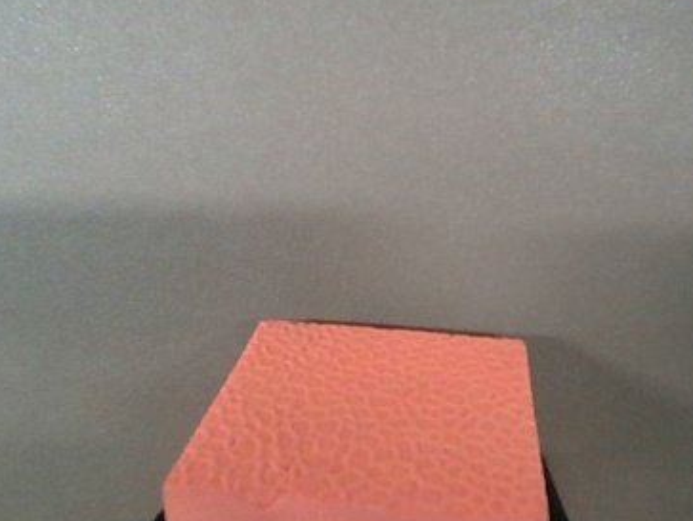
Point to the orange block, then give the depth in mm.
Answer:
(363, 489), 118 mm

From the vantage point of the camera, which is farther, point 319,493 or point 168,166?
point 168,166

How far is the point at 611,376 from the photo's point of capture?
6.80 inches

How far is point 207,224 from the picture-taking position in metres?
0.178

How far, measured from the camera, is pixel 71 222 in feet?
0.595

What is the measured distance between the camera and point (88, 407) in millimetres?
188

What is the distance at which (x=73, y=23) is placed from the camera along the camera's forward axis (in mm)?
174

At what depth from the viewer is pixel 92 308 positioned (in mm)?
184

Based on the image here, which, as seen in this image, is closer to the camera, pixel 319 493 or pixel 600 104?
pixel 319 493

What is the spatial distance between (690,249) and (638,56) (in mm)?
46

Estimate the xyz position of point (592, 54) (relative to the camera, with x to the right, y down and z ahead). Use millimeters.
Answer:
(56, -47, 162)

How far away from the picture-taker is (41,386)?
0.619 ft

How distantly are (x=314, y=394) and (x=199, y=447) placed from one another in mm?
24

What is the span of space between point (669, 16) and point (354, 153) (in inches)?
3.08

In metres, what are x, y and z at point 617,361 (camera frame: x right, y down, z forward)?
(0.065, 0.024, 0.172)

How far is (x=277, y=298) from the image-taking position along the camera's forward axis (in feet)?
0.586

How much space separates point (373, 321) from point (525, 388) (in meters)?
0.044

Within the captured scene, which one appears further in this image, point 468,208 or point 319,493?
point 468,208
